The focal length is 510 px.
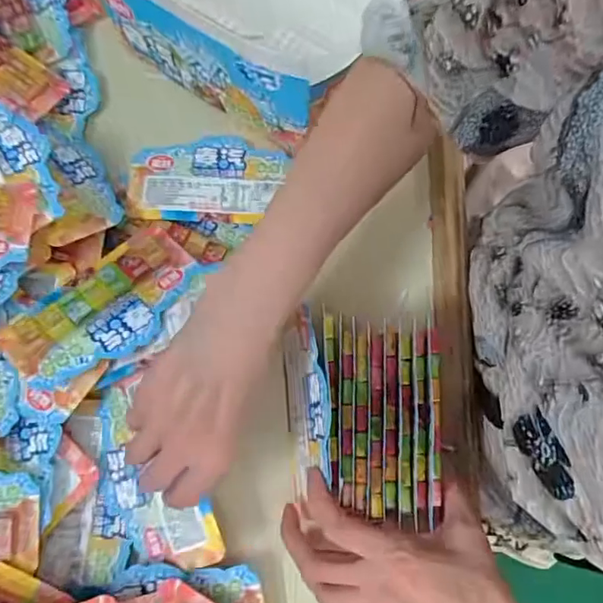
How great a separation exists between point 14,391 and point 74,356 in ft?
0.162

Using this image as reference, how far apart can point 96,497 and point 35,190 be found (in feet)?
0.740

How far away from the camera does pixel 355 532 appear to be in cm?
29.7

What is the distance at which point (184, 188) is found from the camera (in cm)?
43.0

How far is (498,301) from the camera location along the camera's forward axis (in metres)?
0.368

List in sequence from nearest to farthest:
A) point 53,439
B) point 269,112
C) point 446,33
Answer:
point 446,33 → point 53,439 → point 269,112

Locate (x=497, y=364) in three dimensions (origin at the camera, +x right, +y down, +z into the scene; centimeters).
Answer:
(14.0, 4.6, 36.8)

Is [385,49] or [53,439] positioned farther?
[53,439]

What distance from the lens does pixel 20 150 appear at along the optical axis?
0.388 m

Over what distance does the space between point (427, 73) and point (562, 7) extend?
80 mm

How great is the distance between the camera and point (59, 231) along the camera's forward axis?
37.6 cm

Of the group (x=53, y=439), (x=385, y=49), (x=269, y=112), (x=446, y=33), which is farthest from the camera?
(x=269, y=112)

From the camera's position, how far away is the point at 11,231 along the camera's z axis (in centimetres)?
35.6

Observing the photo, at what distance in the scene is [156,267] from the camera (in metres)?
0.393

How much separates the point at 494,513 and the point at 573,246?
0.250 metres

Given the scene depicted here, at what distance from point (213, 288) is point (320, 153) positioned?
0.103 m

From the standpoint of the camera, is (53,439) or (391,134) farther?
(53,439)

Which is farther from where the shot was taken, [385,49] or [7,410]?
[7,410]

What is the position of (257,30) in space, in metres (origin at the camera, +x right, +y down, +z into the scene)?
(-0.039, -0.240, 0.465)

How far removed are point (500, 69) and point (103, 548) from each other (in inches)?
15.24

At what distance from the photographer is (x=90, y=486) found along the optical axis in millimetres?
358

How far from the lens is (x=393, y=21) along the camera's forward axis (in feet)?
0.996

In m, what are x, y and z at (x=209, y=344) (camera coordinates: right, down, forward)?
(-0.054, 0.026, 0.302)
